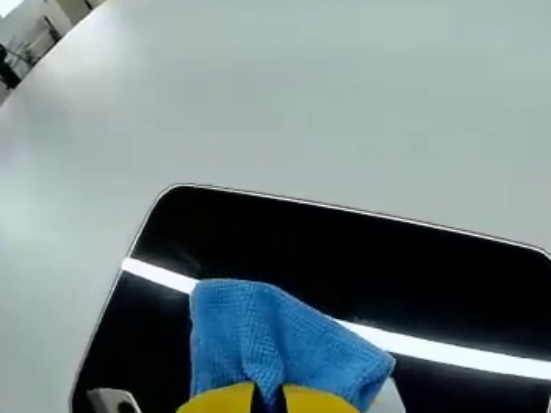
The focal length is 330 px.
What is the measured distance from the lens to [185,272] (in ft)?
0.546

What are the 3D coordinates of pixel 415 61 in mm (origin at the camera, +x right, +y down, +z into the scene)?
(111, -116, 226)

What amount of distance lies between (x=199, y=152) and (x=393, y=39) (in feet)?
0.627

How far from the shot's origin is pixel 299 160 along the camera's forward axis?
194 mm

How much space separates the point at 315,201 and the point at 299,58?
0.473 ft

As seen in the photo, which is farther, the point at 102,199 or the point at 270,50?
the point at 270,50

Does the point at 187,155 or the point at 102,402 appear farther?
the point at 187,155

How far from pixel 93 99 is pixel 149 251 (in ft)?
0.779

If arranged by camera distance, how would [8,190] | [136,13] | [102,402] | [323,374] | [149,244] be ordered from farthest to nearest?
[136,13] → [8,190] → [149,244] → [102,402] → [323,374]

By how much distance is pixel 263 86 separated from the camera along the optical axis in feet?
0.795

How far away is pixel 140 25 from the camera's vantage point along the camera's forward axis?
412mm

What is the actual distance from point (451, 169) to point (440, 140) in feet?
0.077

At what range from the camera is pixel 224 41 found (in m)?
0.302

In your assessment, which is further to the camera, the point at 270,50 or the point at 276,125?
the point at 270,50

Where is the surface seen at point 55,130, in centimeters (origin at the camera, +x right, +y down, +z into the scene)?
(-24.4, -9.2, 30.5)

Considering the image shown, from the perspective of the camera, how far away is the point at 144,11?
45.3 centimetres

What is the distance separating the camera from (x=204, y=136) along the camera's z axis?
226mm

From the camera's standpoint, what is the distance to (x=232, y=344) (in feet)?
0.381

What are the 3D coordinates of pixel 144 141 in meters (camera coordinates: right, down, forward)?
(-0.101, -0.053, 0.241)

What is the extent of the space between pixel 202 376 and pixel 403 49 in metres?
0.270

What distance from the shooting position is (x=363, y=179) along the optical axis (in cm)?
17.7

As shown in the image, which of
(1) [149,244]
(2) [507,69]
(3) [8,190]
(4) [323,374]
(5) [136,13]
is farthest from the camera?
(5) [136,13]

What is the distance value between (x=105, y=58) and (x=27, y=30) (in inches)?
196.11
